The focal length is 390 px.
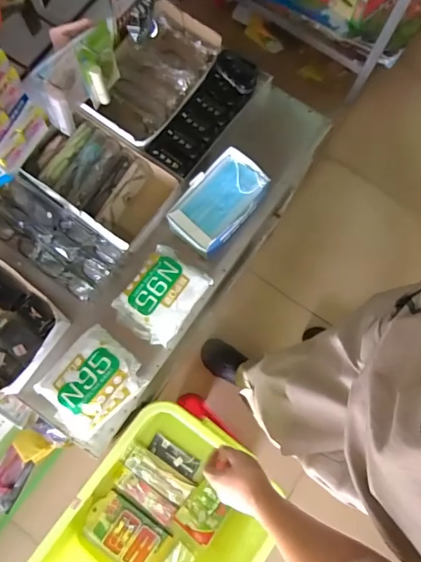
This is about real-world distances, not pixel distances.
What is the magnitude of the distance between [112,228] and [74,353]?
0.835 ft

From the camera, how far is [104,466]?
0.816 metres

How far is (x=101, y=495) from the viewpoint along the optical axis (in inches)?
41.48

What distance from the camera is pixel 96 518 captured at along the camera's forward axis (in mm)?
1038

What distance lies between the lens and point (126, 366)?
0.628 metres

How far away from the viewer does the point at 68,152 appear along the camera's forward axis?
747mm

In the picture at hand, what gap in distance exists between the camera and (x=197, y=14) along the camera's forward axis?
1751mm

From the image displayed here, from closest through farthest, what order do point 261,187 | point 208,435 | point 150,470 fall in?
1. point 261,187
2. point 208,435
3. point 150,470

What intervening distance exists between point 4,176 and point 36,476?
3.566 feet

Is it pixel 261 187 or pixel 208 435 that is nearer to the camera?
pixel 261 187

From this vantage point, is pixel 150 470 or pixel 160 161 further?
pixel 150 470

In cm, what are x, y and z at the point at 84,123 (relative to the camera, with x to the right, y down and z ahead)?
(-24.9, -31.2, 76.6)

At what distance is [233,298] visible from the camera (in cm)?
148.2

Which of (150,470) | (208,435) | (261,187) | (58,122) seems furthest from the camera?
(150,470)

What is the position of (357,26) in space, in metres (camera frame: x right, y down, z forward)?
(0.601, -1.036, 1.569)

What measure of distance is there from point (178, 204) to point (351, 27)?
139.5cm

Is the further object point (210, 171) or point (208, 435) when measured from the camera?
point (208, 435)

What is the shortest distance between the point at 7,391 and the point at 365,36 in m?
1.712

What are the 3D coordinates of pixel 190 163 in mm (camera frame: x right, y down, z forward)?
(-38, -225, 740)

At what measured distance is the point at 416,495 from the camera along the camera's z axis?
0.244 metres

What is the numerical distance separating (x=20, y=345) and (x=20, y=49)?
490 millimetres

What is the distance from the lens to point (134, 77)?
804 mm

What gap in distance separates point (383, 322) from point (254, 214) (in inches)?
15.25
